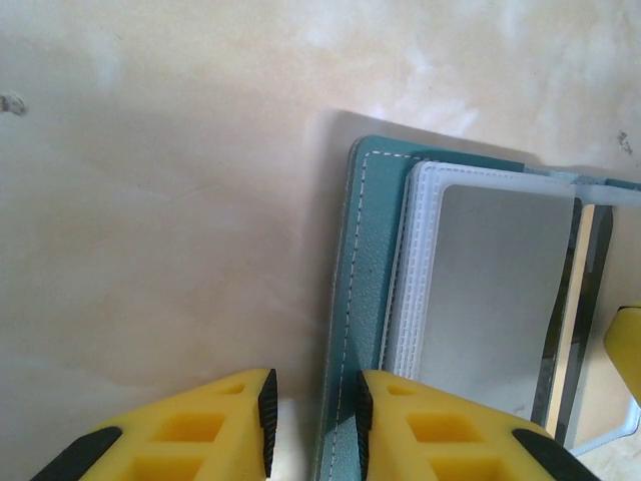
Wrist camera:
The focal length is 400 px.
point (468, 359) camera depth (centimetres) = 11
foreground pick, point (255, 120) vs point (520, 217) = point (255, 120)
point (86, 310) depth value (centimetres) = 7
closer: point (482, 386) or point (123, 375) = point (123, 375)
